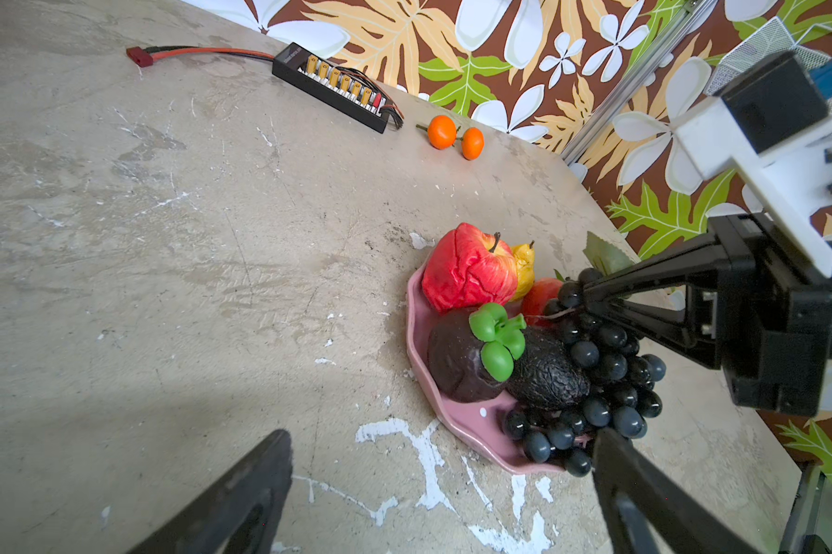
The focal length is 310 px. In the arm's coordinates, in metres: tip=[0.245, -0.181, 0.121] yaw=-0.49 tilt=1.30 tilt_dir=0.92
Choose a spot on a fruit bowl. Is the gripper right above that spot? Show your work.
Fruit bowl: pixel (471, 421)
Where the gripper would land: (338, 516)
Gap right in the picture ≈ 0.079 m
Gap up in the picture ≈ 0.057 m
Picture right, in the arm's axes = (cos(yaw), sin(yaw)) = (cos(-0.49), sin(-0.49)) = (0.882, -0.471)
Picture up, in the arm's axes = (-sin(yaw), cos(yaw)) = (0.471, 0.882)
Move = gap right × picture right + gap up × picture up = 0.079 × (0.882, -0.471) + 0.057 × (0.471, 0.882) = (0.097, 0.013) m
New position = tip + move = (0.245, -0.181) + (0.097, 0.013) = (0.342, -0.168) m
Length of the move = √(0.097² + 0.013²) = 0.098 m
Lined up (within 0.02 m)? 0.098 ≥ 0.02, so no
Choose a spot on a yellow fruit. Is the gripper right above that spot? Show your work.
Yellow fruit: pixel (524, 253)
Where the gripper would land: (338, 516)
Gap right in the picture ≈ 0.104 m
Gap up in the picture ≈ 0.177 m
Picture right, in the arm's axes = (cos(yaw), sin(yaw)) = (cos(-0.49), sin(-0.49)) = (0.882, -0.471)
Picture up, in the arm's axes = (-sin(yaw), cos(yaw)) = (0.471, 0.882)
Move = gap right × picture right + gap up × picture up = 0.104 × (0.882, -0.471) + 0.177 × (0.471, 0.882) = (0.175, 0.107) m
New position = tip + move = (0.245, -0.181) + (0.175, 0.107) = (0.420, -0.074) m
Length of the move = √(0.175² + 0.107²) = 0.205 m
Lined up (within 0.02 m)? 0.205 ≥ 0.02, so no
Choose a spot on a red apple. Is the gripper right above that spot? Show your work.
Red apple: pixel (471, 265)
Where the gripper would land: (338, 516)
Gap right in the picture ≈ 0.044 m
Gap up in the picture ≈ 0.132 m
Picture right, in the arm's axes = (cos(yaw), sin(yaw)) = (cos(-0.49), sin(-0.49)) = (0.882, -0.471)
Picture up, in the arm's axes = (-sin(yaw), cos(yaw)) = (0.471, 0.882)
Move = gap right × picture right + gap up × picture up = 0.044 × (0.882, -0.471) + 0.132 × (0.471, 0.882) = (0.101, 0.096) m
New position = tip + move = (0.245, -0.181) + (0.101, 0.096) = (0.346, -0.085) m
Length of the move = √(0.101² + 0.096²) = 0.139 m
Lined up (within 0.02 m)? 0.139 ≥ 0.02, so no
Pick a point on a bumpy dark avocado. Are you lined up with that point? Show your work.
Bumpy dark avocado: pixel (549, 383)
Where the gripper would land: (338, 516)
Gap right in the picture ≈ 0.118 m
Gap up in the picture ≈ 0.074 m
Picture right, in the arm's axes = (cos(yaw), sin(yaw)) = (cos(-0.49), sin(-0.49)) = (0.882, -0.471)
Picture up, in the arm's axes = (-sin(yaw), cos(yaw)) = (0.471, 0.882)
Move = gap right × picture right + gap up × picture up = 0.118 × (0.882, -0.471) + 0.074 × (0.471, 0.882) = (0.139, 0.010) m
New position = tip + move = (0.245, -0.181) + (0.139, 0.010) = (0.384, -0.171) m
Length of the move = √(0.139² + 0.010²) = 0.139 m
Lined up (within 0.02 m)? 0.139 ≥ 0.02, so no
